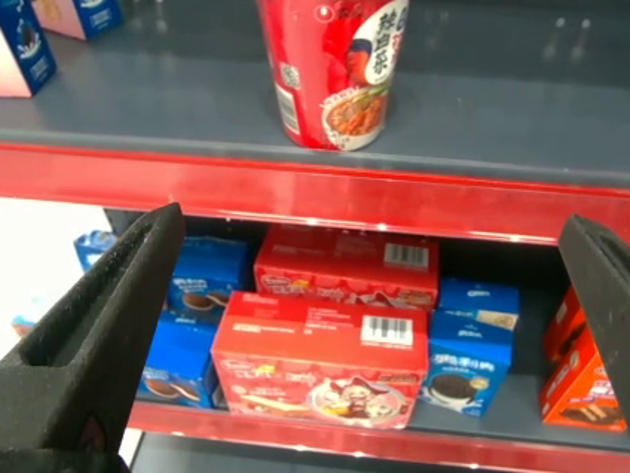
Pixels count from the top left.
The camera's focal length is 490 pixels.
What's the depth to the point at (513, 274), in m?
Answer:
0.749 m
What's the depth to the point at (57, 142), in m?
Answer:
0.349 m
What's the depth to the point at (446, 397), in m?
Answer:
0.628 m
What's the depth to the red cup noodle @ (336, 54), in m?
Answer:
0.280 m
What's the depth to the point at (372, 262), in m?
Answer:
0.596 m
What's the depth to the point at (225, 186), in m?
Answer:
0.335 m
